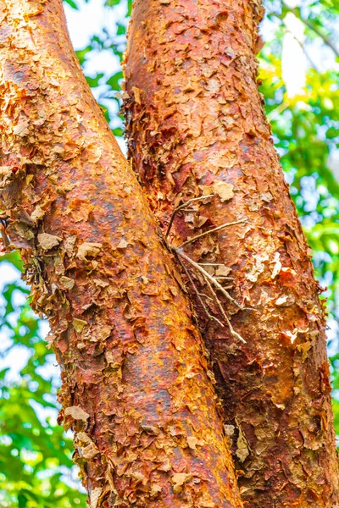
The small twig at pixel (209, 278) or the dried twig cluster at pixel (201, 268) bigger?
the dried twig cluster
Grasp planning: width of the dried twig cluster at pixel (201, 268), in meters?
about 0.13 meters
